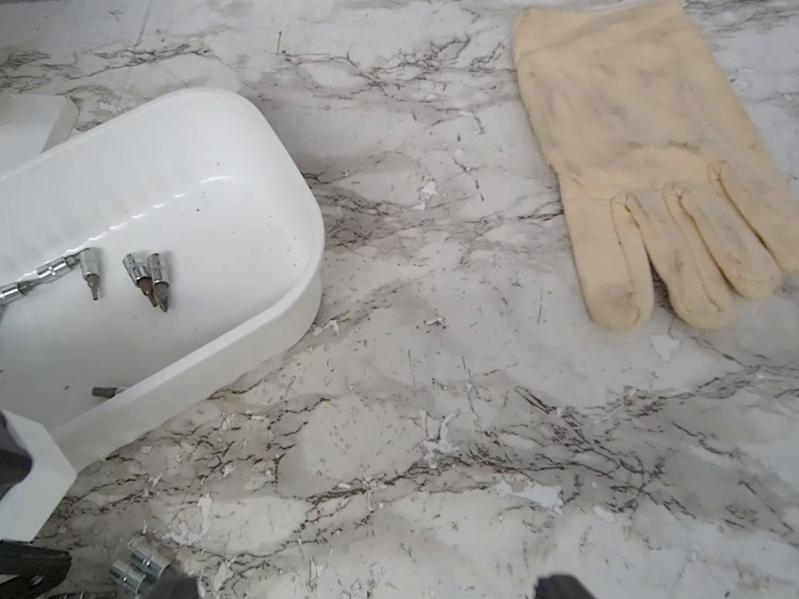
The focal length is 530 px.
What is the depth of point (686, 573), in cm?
24.4
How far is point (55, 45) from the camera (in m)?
0.455
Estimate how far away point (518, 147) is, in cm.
35.9
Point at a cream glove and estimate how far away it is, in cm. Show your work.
Location: (672, 187)
Edges: (560, 188), (753, 128)
Apparent size = sqrt((753 - 560)^2 + (188 - 128)^2) = 202 px
Physical size: about 13.0 cm
Distance = focal length * physical size / apparent size = 530 * 13.0 / 202 = 34.1 cm
